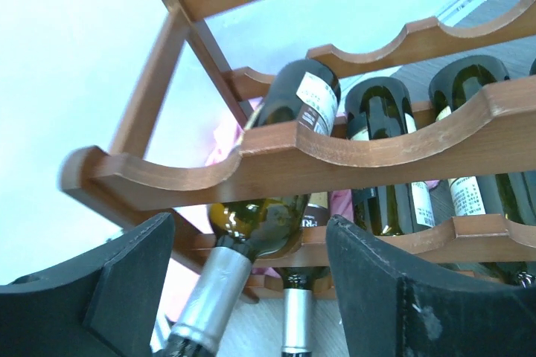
In the gripper's forward direction, the gap from the tips to the wine bottle @ (499, 193) measures 83 mm.
From the end effector fingertips to the wine rack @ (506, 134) it is 105 mm.
The side offset from the fingertips to the wine bottle @ (499, 193) works out to 212 mm to the right.
Compared with the fingertips, the scalloped rail @ (427, 40) sits off to the side by 167 mm to the right.
The remaining forward travel before the fingers are even with the scalloped rail @ (427, 40) is 212 mm.
